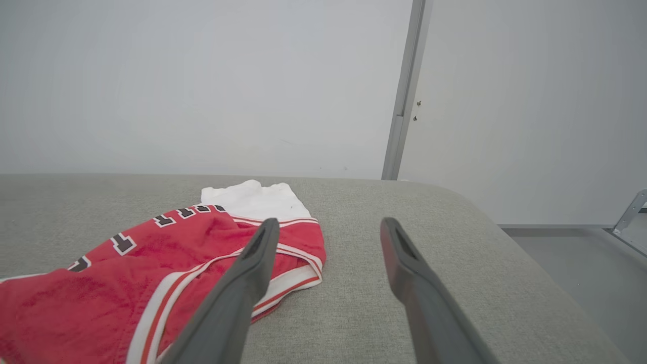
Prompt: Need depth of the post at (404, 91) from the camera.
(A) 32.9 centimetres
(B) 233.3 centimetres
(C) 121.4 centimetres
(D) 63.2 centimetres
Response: D

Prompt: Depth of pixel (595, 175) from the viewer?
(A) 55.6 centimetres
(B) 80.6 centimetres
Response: B

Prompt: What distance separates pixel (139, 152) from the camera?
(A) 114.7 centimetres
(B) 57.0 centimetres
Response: B

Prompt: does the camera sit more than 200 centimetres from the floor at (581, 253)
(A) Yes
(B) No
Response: B

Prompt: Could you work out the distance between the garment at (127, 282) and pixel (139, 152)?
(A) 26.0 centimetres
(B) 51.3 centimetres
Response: B

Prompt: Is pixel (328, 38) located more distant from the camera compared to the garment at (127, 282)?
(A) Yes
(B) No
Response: A

